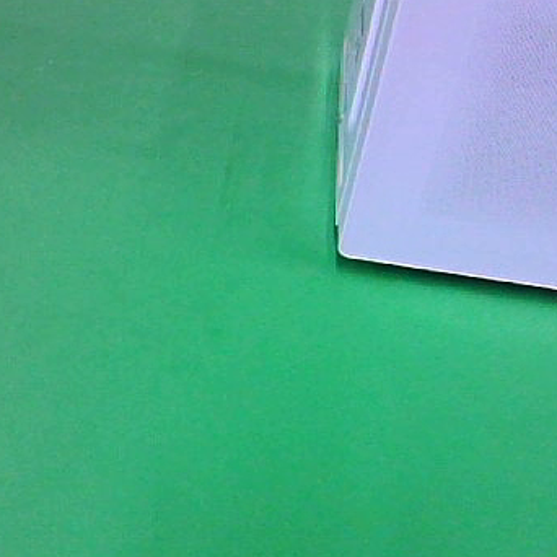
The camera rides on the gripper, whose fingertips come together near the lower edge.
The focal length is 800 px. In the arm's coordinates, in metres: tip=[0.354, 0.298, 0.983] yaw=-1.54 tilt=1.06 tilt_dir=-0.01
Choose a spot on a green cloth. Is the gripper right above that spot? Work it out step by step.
Green cloth: pixel (282, 489)
Spot straight below the gripper: below the picture
Error right in the picture ≈ 0.023 m
Error up in the picture ≈ 0.152 m
Picture right, in the arm's axes = (cos(yaw), sin(yaw)) = (cos(-1.54), sin(-1.54)) = (0.031, -1.000)
Picture up, in the arm's axes = (-sin(yaw), cos(yaw)) = (1.000, 0.031)
Move = error right · picture right + error up · picture up = 0.023 · (0.031, -1.000) + 0.152 · (1.000, 0.031) = (0.153, -0.018) m
New position = tip + move = (0.354, 0.298) + (0.153, -0.018) = (0.507, 0.280) m
Distance to move = √(0.153² + (-0.018)²) = 0.154 m
Lined up (within 0.02 m)? 0.154 ≥ 0.02, so no
